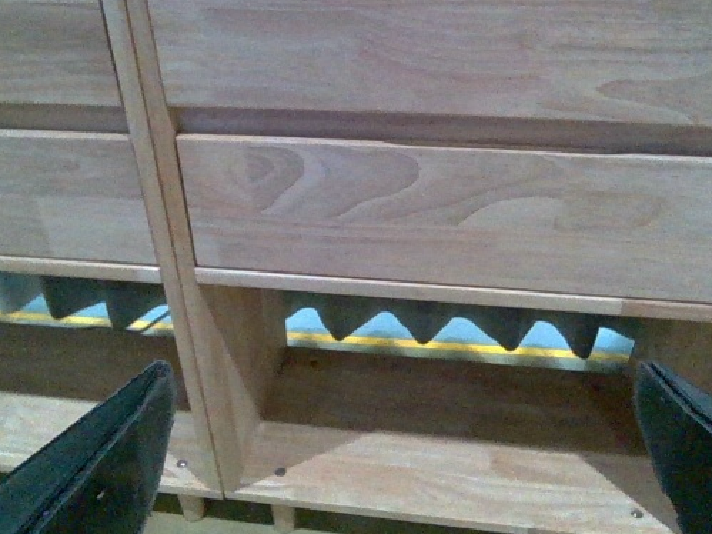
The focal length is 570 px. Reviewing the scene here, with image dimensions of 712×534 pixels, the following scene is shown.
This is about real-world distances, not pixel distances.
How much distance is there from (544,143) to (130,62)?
32.8 cm

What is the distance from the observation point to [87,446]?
76 millimetres

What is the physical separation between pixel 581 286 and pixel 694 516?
43.7 cm

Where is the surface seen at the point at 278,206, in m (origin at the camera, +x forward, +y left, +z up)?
(0.493, 0.067, 0.053)

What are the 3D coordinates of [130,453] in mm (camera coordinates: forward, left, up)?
(84, 33, -27)

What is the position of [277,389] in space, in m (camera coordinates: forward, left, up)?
(0.872, 0.120, -0.186)

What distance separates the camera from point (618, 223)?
0.460 m

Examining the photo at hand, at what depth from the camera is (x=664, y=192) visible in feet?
1.445

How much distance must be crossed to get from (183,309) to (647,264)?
0.430 meters

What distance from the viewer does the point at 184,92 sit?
17.62 inches

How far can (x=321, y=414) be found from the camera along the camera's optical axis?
2.721 ft

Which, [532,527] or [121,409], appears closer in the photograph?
[121,409]

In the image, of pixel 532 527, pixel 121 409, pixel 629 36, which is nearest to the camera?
pixel 121 409

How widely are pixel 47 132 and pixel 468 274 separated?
392 mm

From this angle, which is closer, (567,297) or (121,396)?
(121,396)

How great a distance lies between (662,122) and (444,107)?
0.158 meters

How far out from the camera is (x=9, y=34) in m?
0.444

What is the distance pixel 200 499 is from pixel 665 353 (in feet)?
2.167

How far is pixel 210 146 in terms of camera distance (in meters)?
0.471

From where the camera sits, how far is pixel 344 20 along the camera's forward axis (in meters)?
0.398

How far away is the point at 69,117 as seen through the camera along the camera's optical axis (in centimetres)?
48.3

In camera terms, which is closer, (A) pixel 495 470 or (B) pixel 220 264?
(B) pixel 220 264

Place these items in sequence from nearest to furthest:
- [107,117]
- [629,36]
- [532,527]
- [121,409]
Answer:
[121,409]
[629,36]
[107,117]
[532,527]
